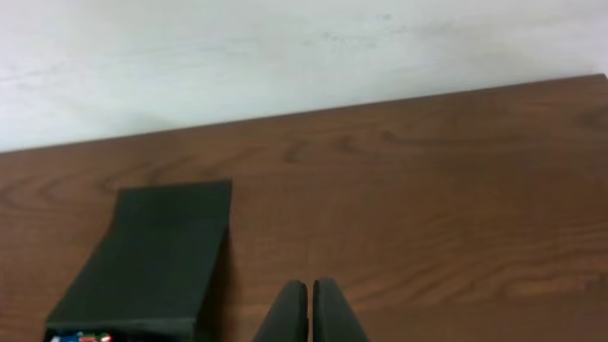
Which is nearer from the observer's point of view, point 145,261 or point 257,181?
point 145,261

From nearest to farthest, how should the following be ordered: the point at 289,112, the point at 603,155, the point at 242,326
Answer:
the point at 242,326 < the point at 603,155 < the point at 289,112

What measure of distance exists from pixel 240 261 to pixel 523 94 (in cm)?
54.9

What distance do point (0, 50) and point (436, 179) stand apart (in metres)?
0.718

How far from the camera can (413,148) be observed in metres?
0.670

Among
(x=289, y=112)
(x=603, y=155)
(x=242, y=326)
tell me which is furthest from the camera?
(x=289, y=112)

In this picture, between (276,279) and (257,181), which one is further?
(257,181)

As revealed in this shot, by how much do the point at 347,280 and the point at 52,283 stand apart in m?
0.452

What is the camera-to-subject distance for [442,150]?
2.168 feet

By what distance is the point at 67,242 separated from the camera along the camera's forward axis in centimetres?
66.8

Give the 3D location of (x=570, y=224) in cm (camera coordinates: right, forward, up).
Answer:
(36.9, 56.7, -7.4)

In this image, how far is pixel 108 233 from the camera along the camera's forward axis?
657 millimetres

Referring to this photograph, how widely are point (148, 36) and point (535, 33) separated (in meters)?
0.609

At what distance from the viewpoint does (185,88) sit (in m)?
0.709

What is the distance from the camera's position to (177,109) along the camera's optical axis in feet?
2.455

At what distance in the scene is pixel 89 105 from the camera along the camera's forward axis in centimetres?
73.5

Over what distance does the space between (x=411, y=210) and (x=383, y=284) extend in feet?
0.391

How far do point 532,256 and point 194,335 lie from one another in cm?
45.0

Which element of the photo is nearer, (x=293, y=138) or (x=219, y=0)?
(x=219, y=0)

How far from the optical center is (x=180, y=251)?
0.596 meters

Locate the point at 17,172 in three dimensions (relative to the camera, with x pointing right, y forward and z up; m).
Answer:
(-0.539, 0.766, -0.003)

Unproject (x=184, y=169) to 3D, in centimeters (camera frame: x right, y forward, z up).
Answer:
(-20.8, 71.4, 0.4)

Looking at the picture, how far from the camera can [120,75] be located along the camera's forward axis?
686mm
